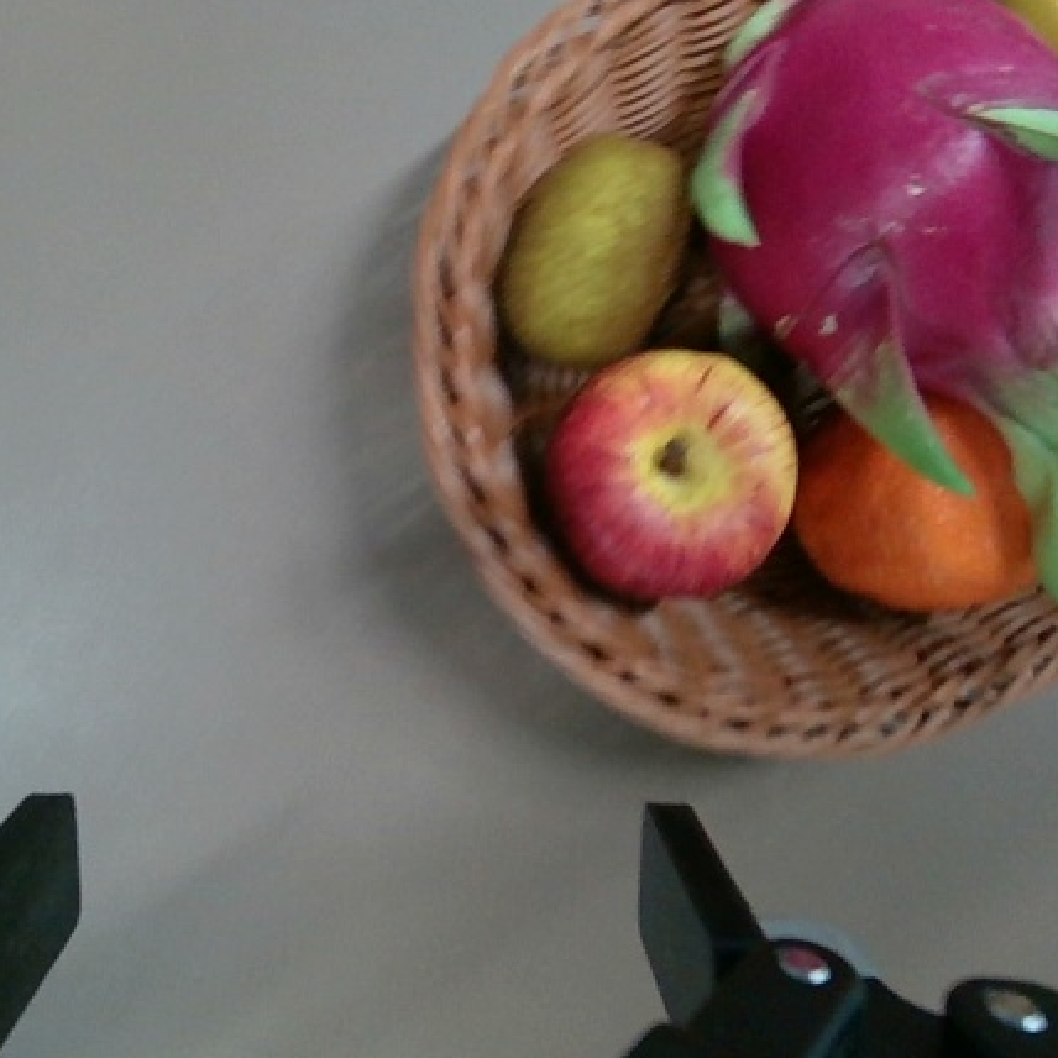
Please determine how far apart the brownish-green oval fruit near (601, 223) and the orange fruit near (898, 540) are. A rough figure will do.
0.12 m
Looking at the brownish-green oval fruit near (601, 223), how wide is it? A rough figure will do.
0.05 m
Which one is more distant from the lens: the orange fruit near (898, 540) or the dragon fruit near (903, 164)?
the orange fruit
What depth does the camera see the brownish-green oval fruit near (601, 223) at? A rough figure will do.
0.26 m
In this image, is the apple near (673, 448) narrower than 0.2 m?
yes
What's the camera depth reading for the apple near (673, 448)? A rough figure will do.
0.26 m
What's the length of the vector from the dragon fruit near (903, 164) to the apple near (673, 448)? A rough figure will do.
0.09 m
